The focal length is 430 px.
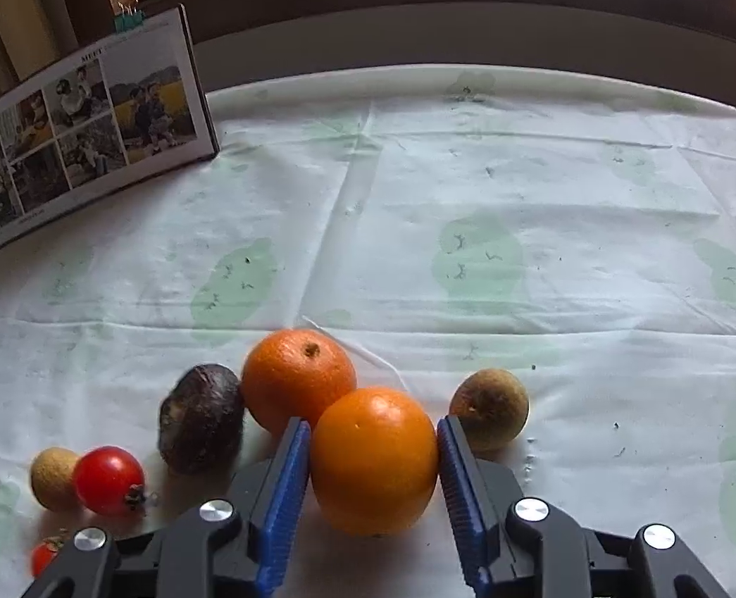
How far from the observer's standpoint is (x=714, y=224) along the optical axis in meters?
0.202

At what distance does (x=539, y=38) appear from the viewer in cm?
53.1

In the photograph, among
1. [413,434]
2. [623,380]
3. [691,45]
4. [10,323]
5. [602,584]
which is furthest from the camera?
[691,45]

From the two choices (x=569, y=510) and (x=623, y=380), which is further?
(x=623, y=380)

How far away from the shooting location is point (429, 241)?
0.220m

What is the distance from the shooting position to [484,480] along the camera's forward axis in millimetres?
89

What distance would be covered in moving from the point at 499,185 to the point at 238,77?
58.0 cm

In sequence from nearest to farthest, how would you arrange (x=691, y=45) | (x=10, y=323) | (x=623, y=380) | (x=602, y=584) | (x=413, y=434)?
(x=602, y=584), (x=413, y=434), (x=623, y=380), (x=10, y=323), (x=691, y=45)

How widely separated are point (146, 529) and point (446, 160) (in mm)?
265

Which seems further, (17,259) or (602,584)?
(17,259)

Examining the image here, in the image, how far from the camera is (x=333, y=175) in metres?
0.280

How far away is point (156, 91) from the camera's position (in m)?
0.307

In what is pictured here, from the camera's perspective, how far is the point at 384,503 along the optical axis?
10.0 cm

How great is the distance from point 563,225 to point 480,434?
138 millimetres

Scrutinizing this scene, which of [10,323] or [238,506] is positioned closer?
[238,506]

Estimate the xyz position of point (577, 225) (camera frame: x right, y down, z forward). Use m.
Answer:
(0.114, -0.041, 0.214)

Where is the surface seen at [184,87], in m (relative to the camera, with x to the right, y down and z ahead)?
(-0.155, -0.180, 0.312)

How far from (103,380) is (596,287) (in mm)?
242

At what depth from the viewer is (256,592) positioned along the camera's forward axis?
60mm

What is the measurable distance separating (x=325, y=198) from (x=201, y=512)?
0.707ft

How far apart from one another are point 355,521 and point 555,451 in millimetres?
74

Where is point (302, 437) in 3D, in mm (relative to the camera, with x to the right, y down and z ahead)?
(-17, 36, 107)

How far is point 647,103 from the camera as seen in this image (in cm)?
32.2
